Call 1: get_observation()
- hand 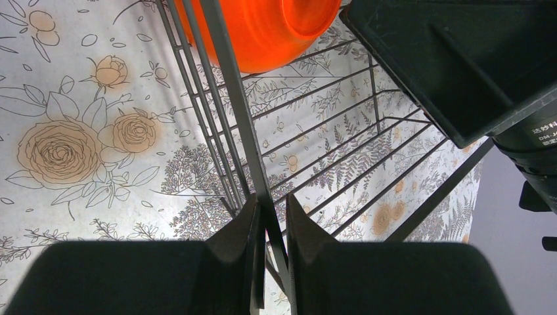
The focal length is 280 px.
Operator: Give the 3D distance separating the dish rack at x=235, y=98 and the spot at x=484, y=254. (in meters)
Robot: About 0.816 m.
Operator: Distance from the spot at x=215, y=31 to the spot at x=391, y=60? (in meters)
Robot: About 0.077 m, straight-line.
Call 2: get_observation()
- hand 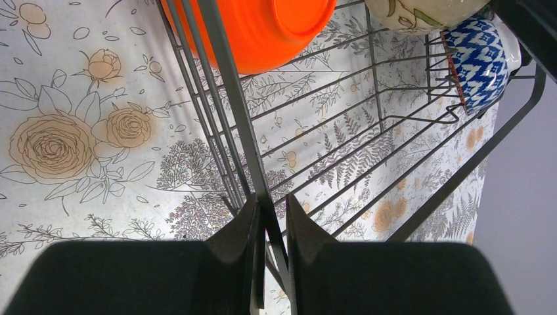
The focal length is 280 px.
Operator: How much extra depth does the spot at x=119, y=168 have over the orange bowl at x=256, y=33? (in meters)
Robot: Close to 0.038 m.
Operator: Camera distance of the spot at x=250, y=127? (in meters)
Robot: Estimated at 0.104 m.
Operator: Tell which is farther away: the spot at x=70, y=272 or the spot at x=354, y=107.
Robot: Looks like the spot at x=354, y=107.
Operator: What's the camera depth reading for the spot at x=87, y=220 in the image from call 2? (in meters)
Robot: Maybe 0.180 m.
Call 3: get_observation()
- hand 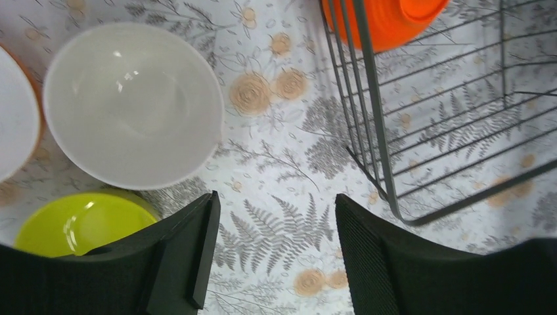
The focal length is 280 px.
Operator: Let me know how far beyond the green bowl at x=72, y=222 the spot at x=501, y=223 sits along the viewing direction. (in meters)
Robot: 0.152 m, approximately.
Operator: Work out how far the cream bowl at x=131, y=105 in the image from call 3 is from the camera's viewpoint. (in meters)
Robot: 0.249 m from the camera.
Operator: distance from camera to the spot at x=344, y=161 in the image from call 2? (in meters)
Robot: 0.320 m or so.
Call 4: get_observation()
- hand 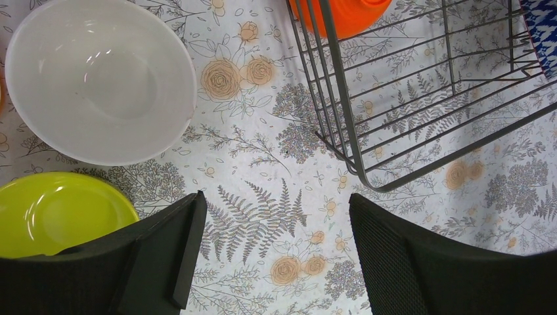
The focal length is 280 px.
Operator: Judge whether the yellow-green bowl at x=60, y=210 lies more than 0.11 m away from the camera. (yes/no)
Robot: yes
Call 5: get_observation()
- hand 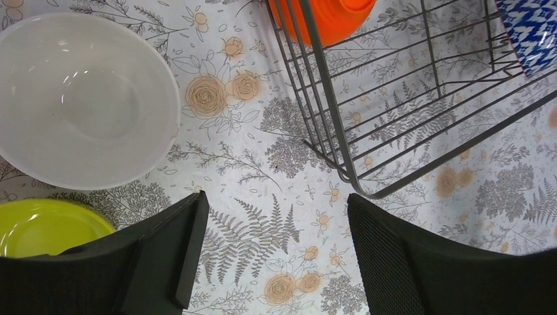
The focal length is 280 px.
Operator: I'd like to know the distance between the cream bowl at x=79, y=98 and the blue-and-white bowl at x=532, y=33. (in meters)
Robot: The distance is about 0.451 m.
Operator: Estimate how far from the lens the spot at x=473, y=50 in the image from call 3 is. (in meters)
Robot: It's roughly 0.318 m from the lens.
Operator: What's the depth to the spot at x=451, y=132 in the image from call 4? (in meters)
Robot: The depth is 0.402 m.
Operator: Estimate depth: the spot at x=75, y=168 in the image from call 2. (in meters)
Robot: Close to 0.171 m.
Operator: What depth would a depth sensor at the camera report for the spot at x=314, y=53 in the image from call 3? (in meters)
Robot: Depth: 0.278 m.
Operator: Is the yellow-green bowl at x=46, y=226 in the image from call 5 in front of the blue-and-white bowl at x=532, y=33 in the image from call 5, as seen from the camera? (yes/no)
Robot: yes
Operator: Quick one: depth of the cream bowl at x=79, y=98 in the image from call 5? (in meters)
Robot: Close to 0.237 m.
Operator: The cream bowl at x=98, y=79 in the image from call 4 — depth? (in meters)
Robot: The cream bowl at x=98, y=79 in the image from call 4 sits about 0.246 m away.
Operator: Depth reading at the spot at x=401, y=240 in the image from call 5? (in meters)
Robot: 0.083 m or so.
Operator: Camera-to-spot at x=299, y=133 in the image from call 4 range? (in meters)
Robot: The spot at x=299, y=133 in the image from call 4 sits about 0.322 m away.
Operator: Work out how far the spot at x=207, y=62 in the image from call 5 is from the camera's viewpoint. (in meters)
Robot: The spot at x=207, y=62 in the image from call 5 sits about 0.272 m away.
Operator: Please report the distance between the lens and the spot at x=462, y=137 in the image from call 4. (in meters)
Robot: The camera is 0.410 m from the spot at x=462, y=137 in the image from call 4.
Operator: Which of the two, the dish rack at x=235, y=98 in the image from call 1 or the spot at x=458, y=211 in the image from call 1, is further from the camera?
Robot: It's the spot at x=458, y=211 in the image from call 1.
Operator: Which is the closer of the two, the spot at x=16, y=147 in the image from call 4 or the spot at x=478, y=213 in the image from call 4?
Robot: The nearer one is the spot at x=16, y=147 in the image from call 4.
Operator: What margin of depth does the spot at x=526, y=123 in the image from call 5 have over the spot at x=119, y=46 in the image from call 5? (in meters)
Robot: 0.253 m farther.
